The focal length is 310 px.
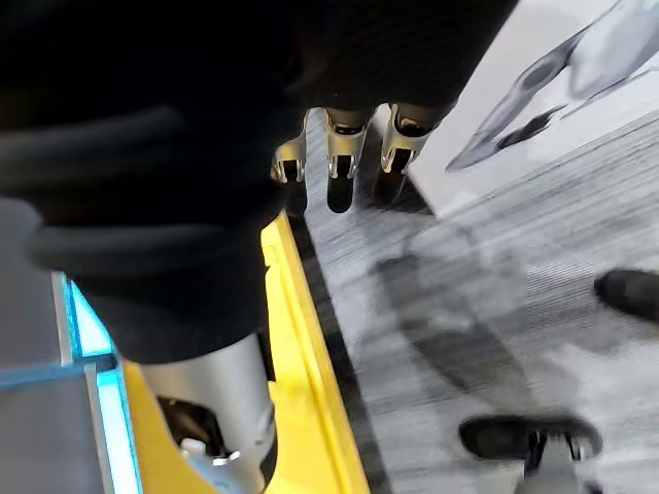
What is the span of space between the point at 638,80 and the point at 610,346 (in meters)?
0.349

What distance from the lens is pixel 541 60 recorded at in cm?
25.9

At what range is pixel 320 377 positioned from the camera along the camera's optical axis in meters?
0.461

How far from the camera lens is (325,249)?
68.6 centimetres

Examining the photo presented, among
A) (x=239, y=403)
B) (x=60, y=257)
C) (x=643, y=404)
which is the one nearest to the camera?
(x=60, y=257)

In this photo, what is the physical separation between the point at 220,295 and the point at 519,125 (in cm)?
41.3

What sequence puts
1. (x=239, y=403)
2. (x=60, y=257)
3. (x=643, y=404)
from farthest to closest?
(x=643, y=404) → (x=239, y=403) → (x=60, y=257)

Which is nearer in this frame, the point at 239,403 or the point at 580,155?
the point at 239,403

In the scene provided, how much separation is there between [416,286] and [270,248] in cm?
28.4

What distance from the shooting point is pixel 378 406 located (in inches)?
23.85

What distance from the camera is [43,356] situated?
78.7cm

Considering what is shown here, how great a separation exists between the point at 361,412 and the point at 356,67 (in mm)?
666

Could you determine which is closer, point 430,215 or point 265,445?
point 265,445

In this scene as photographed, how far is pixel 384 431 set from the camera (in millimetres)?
597

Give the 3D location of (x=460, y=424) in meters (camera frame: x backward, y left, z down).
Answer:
(-0.531, -0.244, 0.288)

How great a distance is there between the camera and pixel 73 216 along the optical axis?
0.051 m

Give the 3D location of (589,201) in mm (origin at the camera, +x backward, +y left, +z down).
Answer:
(-463, -408, -85)

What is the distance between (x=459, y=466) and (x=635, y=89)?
1.983 feet

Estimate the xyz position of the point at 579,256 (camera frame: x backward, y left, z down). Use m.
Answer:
(-0.465, -0.394, -0.001)

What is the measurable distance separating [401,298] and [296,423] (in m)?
0.292

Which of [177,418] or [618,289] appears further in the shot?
[618,289]

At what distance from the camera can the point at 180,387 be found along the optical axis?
0.067 meters

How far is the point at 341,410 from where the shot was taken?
0.476 metres
